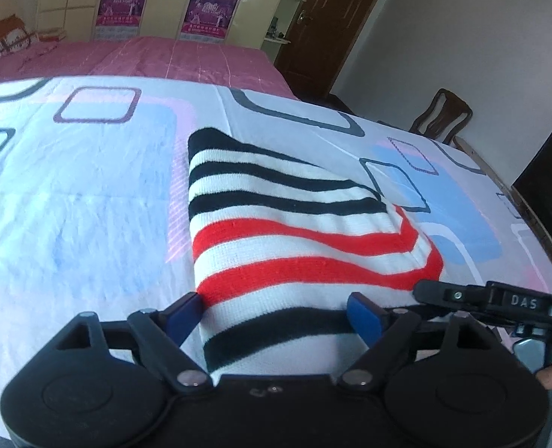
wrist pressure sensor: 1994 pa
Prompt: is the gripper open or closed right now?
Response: it's open

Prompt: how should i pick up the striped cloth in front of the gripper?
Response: pinch a fold of the fabric gently and lift it slowly so it doesn't snag or stretch.

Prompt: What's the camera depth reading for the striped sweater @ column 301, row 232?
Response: 0.19 m.

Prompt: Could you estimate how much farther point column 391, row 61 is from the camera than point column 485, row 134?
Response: 0.82 m.

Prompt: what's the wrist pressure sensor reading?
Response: the wrist pressure sensor reads 1994 pa.

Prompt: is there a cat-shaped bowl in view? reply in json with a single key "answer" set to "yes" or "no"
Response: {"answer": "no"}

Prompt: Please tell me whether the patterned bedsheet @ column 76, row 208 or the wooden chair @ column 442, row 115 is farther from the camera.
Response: The wooden chair.

